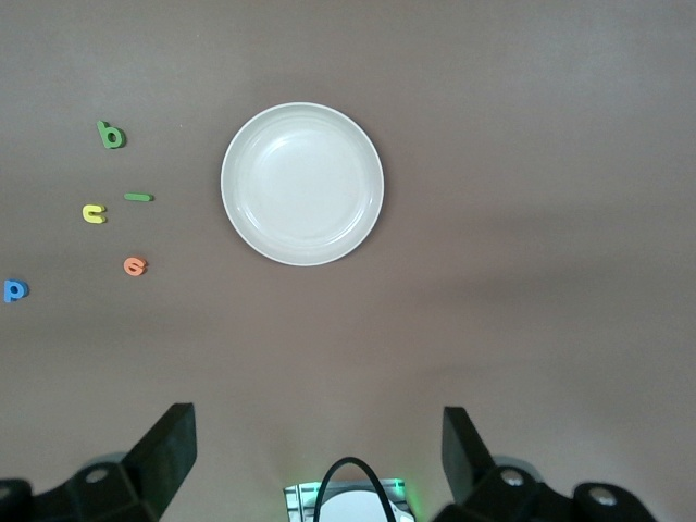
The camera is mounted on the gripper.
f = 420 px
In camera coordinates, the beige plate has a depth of 0.53 m.
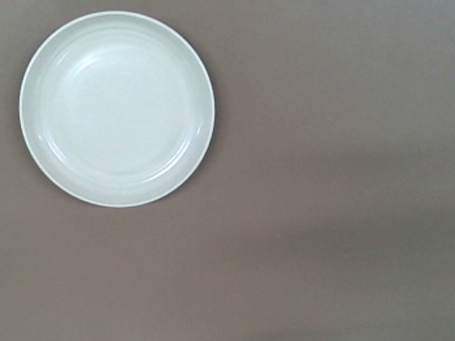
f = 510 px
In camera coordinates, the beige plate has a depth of 0.54 m.
